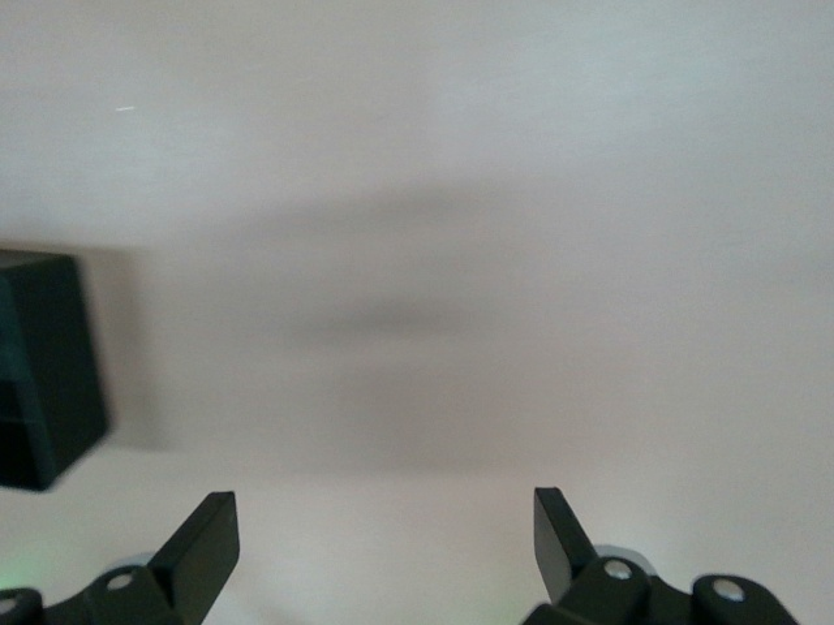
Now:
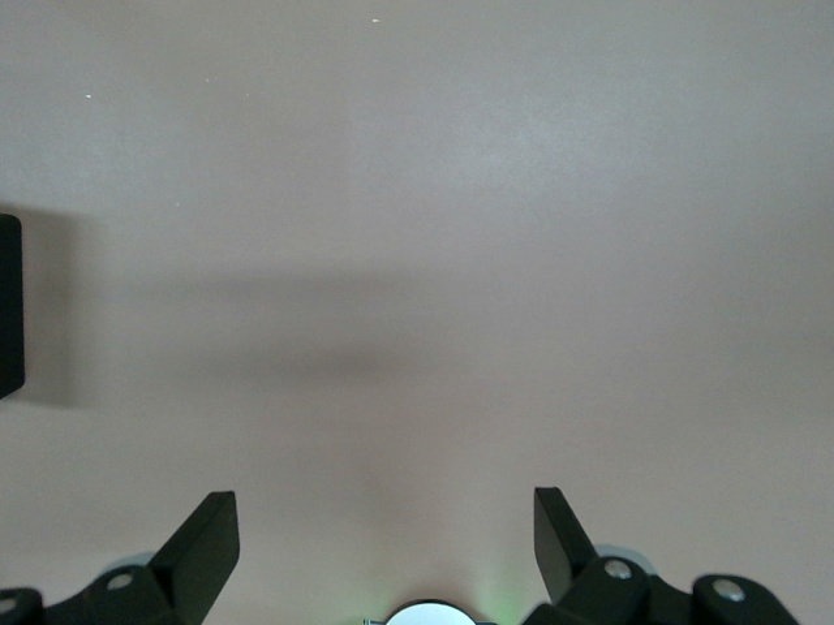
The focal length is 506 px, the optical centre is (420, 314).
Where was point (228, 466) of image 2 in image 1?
[329, 505]
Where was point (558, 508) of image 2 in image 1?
on the gripper
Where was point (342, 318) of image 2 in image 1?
[442, 341]
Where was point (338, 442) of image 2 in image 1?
[449, 478]
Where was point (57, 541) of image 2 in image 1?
hidden
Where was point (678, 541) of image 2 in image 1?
out of view
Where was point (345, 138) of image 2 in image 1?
[428, 117]
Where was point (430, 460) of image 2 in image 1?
hidden
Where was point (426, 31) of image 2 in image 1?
out of view
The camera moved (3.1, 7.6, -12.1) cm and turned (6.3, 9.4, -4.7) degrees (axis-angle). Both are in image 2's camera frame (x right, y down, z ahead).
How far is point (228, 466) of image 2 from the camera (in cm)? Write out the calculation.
Match in image 1: (329, 505)
Lens distortion: small
With the camera's turn undone = (329, 505) rotated by (-6.3, -9.4, 4.7) degrees = (213, 570)
Shift in y = 570 − 466 = 104 px
Pixels from centre = 570 − 314 = 256 px
Depth = (focal length × move down − pixels from centre × move ahead) ÷ shift = (506 × 7.6 − 256 × (-12.1)) ÷ 104 = (3845.6 − (-3097.6)) ÷ 104 = 6943.2 ÷ 104 = 66.8 cm
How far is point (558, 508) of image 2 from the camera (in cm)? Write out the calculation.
Match in image 1: it moves with the camera, so can't triangulate
Estimated depth ≈ 13.2 cm
